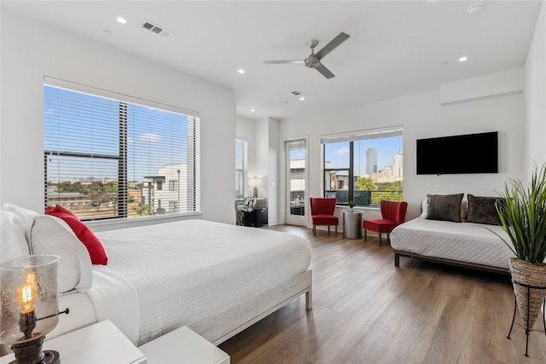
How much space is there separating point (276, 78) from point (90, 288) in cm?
387

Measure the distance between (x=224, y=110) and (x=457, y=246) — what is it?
160 inches

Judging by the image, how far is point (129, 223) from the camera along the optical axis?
11.8 ft

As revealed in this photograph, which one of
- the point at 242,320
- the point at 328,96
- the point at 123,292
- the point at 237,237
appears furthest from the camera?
the point at 328,96

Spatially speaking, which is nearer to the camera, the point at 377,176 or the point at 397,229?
the point at 397,229

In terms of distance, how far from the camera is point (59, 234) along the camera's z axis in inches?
49.6

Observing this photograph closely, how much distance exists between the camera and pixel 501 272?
2965mm

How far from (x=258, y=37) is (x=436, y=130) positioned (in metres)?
3.68

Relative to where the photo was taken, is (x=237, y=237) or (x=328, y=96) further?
(x=328, y=96)

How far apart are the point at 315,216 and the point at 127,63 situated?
4.41 m

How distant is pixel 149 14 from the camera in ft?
8.82

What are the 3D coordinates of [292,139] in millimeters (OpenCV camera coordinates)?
(507, -1127, 6957)

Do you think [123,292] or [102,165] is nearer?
[123,292]

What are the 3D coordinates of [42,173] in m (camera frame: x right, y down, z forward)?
(-2.50, -0.09, 2.85)

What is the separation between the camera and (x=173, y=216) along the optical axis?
161 inches

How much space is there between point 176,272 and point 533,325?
2.61m

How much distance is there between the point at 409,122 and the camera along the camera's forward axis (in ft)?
16.9

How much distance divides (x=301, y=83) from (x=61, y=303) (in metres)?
4.27

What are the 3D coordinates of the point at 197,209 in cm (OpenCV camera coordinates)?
(-127, 46, 442)

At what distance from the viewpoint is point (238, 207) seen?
6.28 meters

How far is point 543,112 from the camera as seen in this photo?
2.56 m

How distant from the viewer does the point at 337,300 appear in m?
2.61

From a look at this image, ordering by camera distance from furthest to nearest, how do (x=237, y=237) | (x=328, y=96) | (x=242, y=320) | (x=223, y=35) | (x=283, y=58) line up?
(x=328, y=96) > (x=283, y=58) > (x=223, y=35) > (x=237, y=237) > (x=242, y=320)
